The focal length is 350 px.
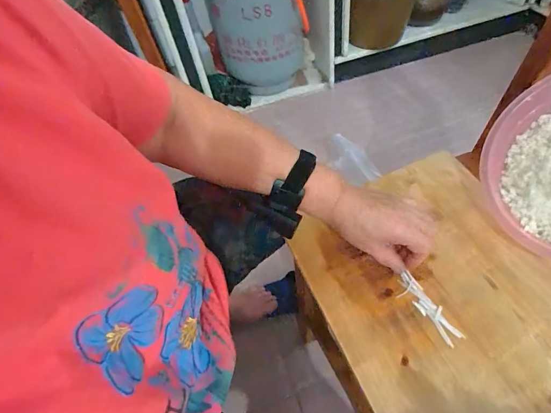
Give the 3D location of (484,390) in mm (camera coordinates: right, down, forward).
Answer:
(222, 195, 341)

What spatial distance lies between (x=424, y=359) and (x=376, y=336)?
57 mm

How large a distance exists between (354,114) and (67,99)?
137.3cm

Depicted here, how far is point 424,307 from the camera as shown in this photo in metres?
0.40

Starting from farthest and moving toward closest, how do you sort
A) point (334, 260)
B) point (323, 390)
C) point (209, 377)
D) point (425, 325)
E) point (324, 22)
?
point (324, 22), point (323, 390), point (334, 260), point (425, 325), point (209, 377)

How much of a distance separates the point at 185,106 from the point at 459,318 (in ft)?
1.28

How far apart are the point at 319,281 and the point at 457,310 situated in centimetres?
17.3

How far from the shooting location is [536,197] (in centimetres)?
43.1

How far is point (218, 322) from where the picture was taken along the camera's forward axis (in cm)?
38.3

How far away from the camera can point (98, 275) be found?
8.48 inches

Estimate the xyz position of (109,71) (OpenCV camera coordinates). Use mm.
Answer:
(-126, -104, 292)

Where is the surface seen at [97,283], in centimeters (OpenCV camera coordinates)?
(-10.3, 4.6, 21.5)

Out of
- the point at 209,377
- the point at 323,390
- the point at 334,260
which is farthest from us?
the point at 323,390

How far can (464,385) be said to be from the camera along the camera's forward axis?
0.35 m

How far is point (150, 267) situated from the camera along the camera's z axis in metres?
0.25

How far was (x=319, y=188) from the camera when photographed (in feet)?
1.29

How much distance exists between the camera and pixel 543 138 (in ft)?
1.51

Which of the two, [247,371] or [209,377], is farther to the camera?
[247,371]

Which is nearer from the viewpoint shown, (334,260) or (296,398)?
(334,260)

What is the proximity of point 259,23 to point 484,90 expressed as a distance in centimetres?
97.4

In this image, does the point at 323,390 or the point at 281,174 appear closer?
the point at 281,174

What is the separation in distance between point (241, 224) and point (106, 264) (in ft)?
0.94

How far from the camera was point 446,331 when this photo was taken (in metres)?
0.38
